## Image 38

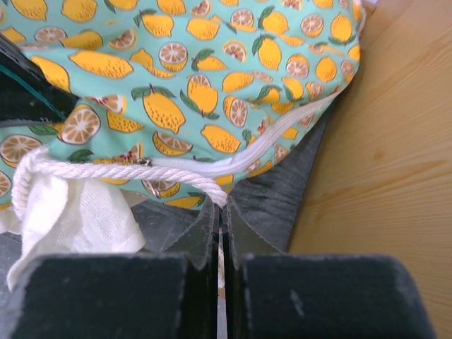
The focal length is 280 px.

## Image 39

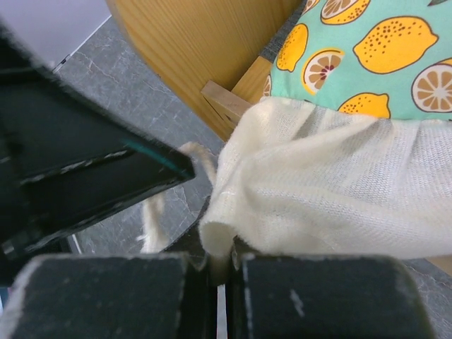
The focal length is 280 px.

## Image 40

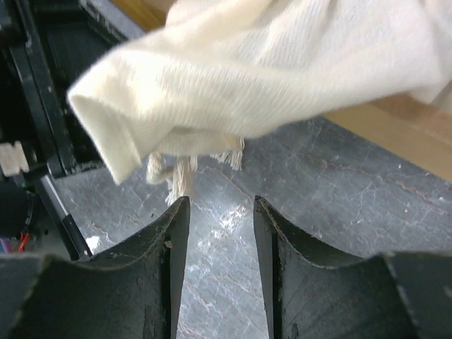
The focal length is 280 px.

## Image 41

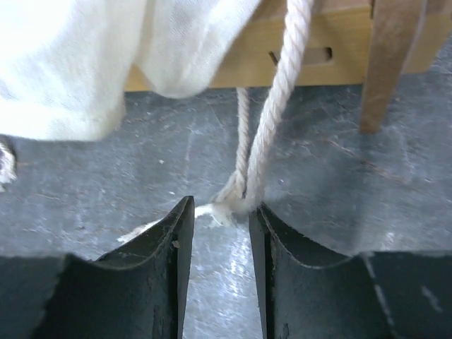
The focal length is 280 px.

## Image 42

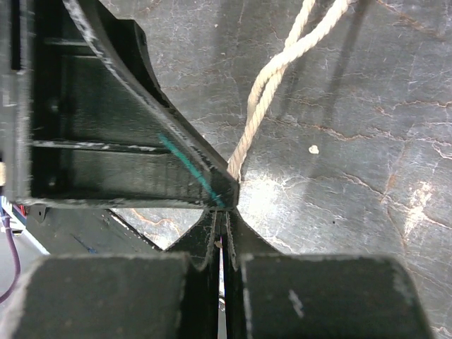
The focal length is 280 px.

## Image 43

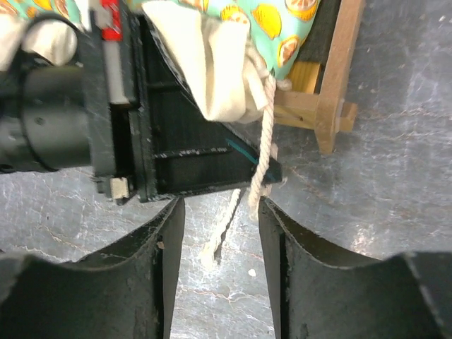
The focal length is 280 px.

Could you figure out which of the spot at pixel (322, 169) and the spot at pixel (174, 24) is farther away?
The spot at pixel (322, 169)
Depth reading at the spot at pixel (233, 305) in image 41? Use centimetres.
17.8 centimetres
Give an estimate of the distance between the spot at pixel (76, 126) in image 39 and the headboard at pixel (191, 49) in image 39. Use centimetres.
6.9 centimetres
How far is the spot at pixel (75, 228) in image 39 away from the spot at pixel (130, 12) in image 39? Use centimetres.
8.8 centimetres
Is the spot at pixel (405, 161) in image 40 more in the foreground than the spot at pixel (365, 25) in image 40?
No
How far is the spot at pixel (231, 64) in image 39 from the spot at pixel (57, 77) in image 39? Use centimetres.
9.8 centimetres
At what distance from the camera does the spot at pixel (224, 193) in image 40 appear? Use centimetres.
22.9 centimetres
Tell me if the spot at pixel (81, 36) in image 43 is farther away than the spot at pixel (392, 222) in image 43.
No
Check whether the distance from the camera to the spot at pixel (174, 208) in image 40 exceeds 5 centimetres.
Yes
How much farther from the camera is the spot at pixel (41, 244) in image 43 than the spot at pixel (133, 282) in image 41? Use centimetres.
31.6 centimetres
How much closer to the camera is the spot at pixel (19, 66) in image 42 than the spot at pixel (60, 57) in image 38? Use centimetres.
2.5 centimetres
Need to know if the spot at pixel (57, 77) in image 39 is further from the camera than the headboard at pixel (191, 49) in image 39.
No
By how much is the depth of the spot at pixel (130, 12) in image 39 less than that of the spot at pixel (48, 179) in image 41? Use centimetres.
15.8 centimetres
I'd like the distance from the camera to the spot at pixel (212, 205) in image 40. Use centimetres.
23.2 centimetres
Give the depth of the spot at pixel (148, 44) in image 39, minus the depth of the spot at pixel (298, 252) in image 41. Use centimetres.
4.6 centimetres
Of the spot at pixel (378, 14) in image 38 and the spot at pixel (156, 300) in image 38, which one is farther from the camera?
The spot at pixel (378, 14) in image 38
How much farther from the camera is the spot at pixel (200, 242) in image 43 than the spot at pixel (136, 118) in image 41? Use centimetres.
5.4 centimetres
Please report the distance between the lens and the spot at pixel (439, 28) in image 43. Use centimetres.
22.0 centimetres
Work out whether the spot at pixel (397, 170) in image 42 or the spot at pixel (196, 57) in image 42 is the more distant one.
The spot at pixel (196, 57) in image 42
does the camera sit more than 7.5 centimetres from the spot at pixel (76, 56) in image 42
Yes
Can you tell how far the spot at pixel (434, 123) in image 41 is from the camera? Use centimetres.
14.3 centimetres
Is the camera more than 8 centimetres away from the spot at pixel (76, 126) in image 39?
Yes
